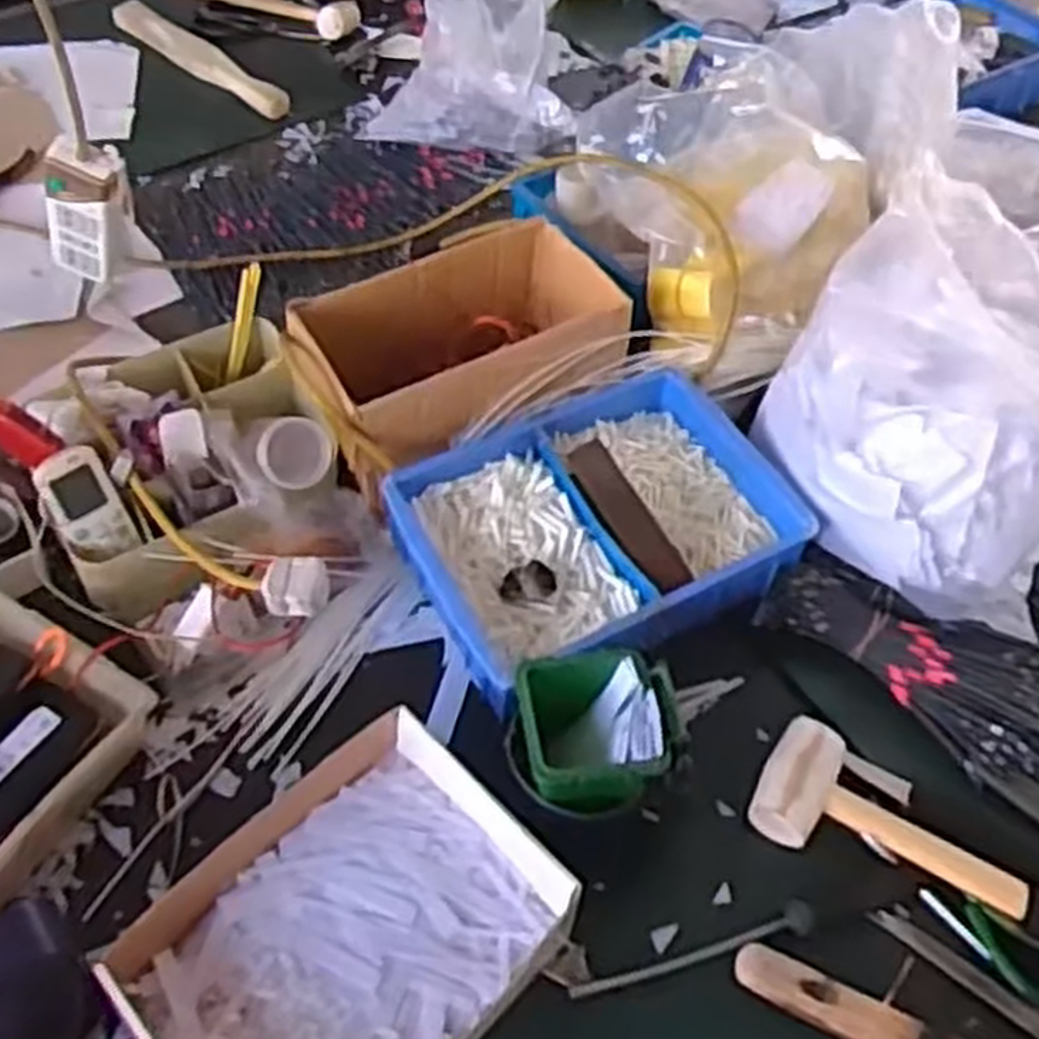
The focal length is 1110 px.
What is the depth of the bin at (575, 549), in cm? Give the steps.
Edges: (446, 654), (797, 490)
Real size ≈ 30.7 cm
Size in pixels = sqrt((797 - 446)^2 + (654 - 490)^2) = 387 px
Depth = focal length * real size / size in pixels = 1110 * 30.7 / 387 = 88.1 cm
